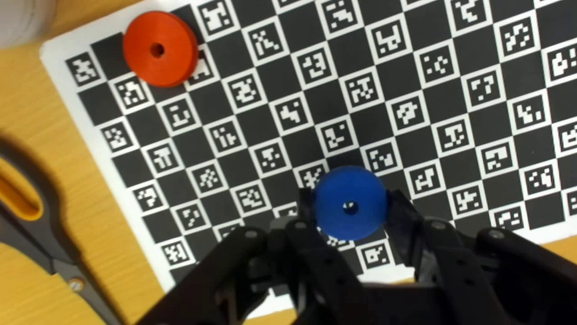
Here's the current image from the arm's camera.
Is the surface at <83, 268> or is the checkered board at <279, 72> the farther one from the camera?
The surface at <83, 268>
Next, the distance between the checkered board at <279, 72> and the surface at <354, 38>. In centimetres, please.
Roughly 4.3cm
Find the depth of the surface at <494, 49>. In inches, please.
Roughly 6.6in
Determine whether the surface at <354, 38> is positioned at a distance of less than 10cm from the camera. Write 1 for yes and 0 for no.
0
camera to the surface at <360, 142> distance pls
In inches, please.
Roughly 7.3in
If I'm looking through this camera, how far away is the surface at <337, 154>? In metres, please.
Roughly 0.188m
